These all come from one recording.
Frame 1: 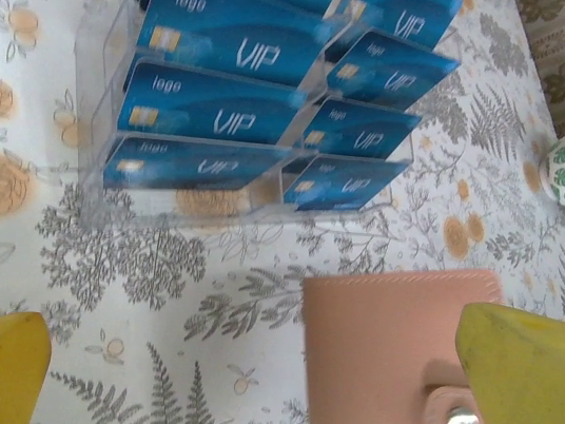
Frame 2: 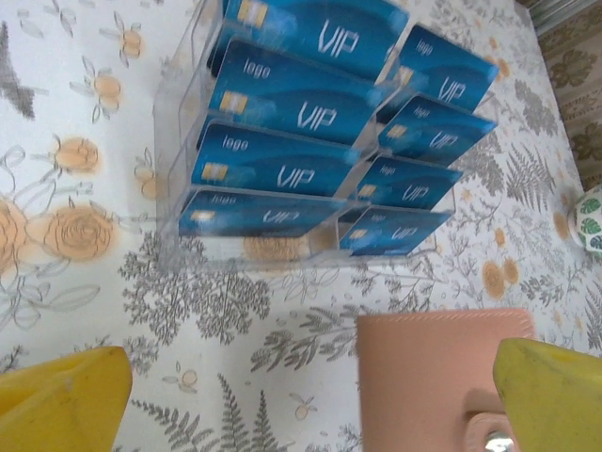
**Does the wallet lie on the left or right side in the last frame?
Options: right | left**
right

